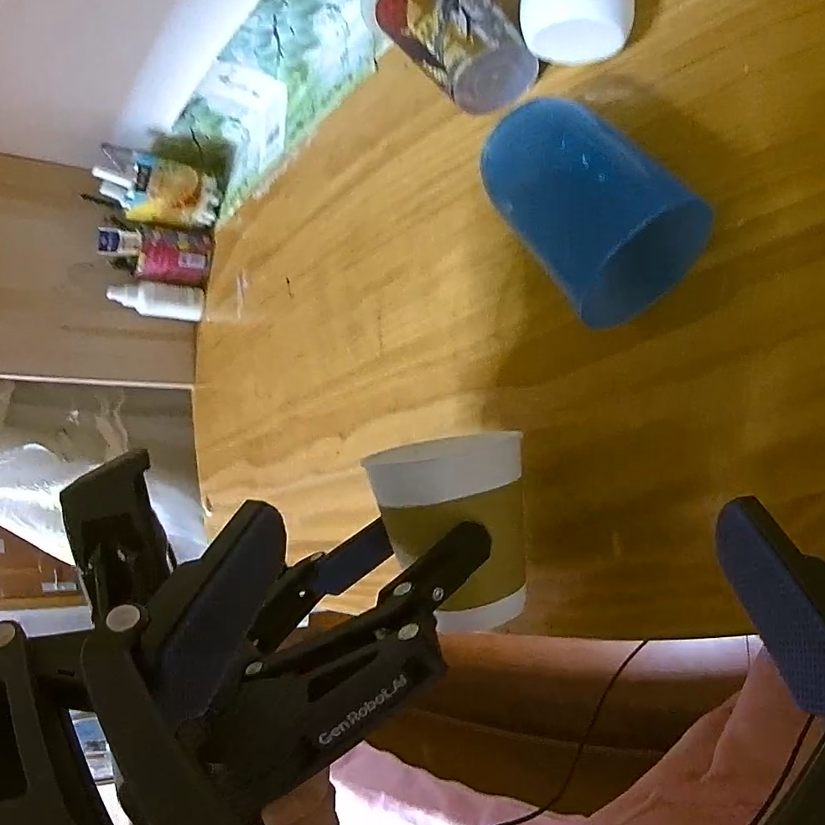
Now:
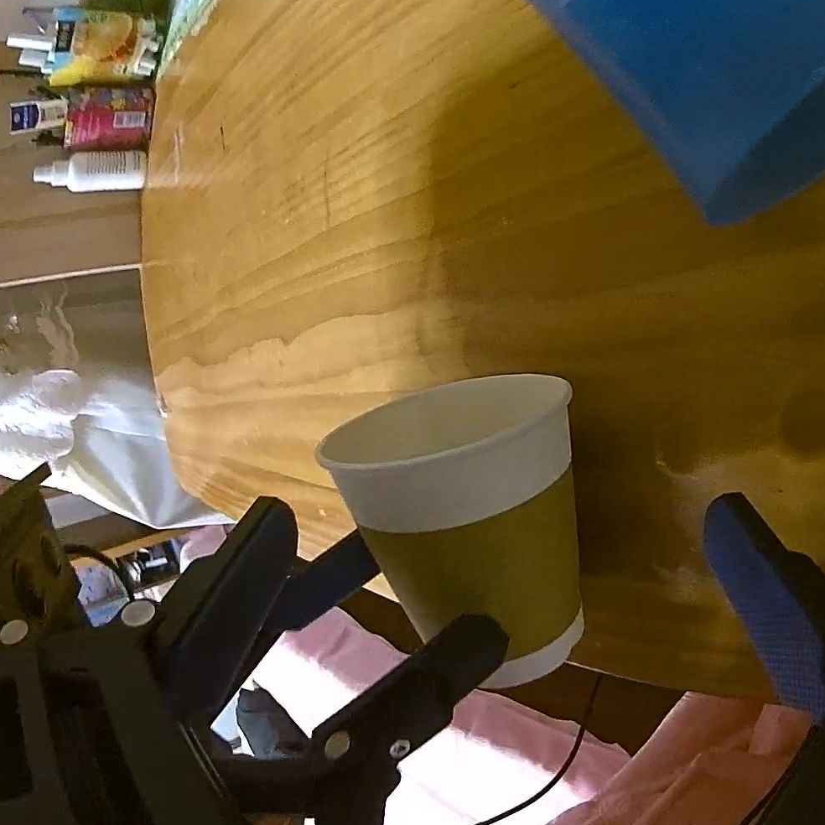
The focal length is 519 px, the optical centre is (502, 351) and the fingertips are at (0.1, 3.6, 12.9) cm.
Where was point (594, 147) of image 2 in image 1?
[547, 296]
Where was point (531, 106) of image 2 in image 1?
[512, 274]
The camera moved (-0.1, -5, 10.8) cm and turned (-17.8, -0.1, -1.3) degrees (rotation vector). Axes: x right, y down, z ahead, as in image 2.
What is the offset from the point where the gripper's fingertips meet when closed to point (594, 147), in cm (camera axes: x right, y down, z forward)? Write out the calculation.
Match in image 1: (547, 296)
Lens distortion: too large to triangulate
Depth by eye: about 14.0 cm
Right of the camera: about 2.6 cm
Down from the camera: about -5.9 cm
From the fingertips = (right, down, depth) - fingertips = (2.6, -5.9, 14.0) - (0.1, 3.6, 12.9) = (2.5, -9.5, 1.1) cm
Would the fingertips close on that exact spot? no
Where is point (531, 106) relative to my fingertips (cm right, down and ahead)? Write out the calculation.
Match in image 1: (512, 274)
Lens distortion: too large to triangulate
Depth by eye: about 15.0 cm
Right of the camera: about 0.9 cm
Down from the camera: about -7.7 cm
From the fingertips = (right, down, depth) - fingertips = (0.9, -7.7, 15.0) - (0.1, 3.6, 12.9) = (0.8, -11.3, 2.1) cm
Would the fingertips close on that exact spot? no
